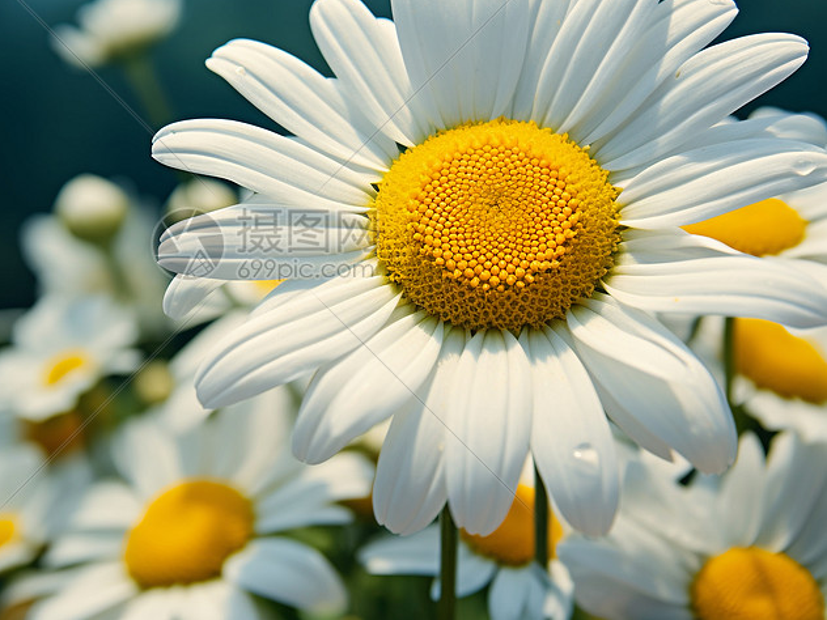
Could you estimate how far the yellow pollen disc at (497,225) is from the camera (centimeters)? The yellow pollen disc at (497,225) has a depth from the camera of 10.5 cm.
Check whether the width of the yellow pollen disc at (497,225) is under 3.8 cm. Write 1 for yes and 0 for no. 1
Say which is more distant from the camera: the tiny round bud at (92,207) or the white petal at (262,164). When the tiny round bud at (92,207) and the white petal at (262,164) are compared by camera distance, the farther is the tiny round bud.
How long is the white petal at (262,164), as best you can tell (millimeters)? The overall length of the white petal at (262,164) works out to 19 mm.
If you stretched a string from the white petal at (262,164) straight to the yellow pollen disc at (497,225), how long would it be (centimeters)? The real-world distance between the white petal at (262,164) and the yellow pollen disc at (497,225) is approximately 2.0 cm.
